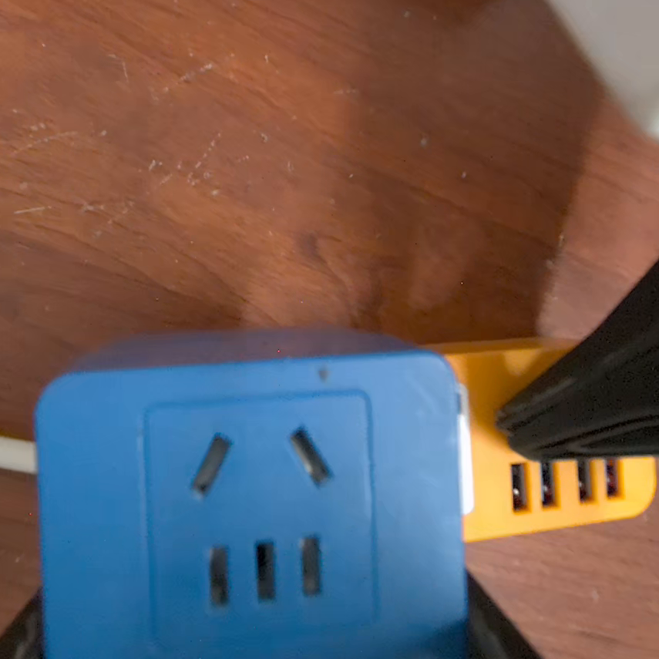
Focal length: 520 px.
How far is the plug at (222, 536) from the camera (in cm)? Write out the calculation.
Actual size ≈ 5.7 cm
Endpoints: (42, 543), (460, 527)
Apparent size = √((460 - 42)² + (543 - 527)²) = 418 px
Distance = focal length · actual size / apparent size = 520 · 5.7 / 418 = 7.1 cm
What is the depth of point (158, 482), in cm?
6.9
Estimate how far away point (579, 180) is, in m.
0.188
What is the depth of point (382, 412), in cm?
7.4
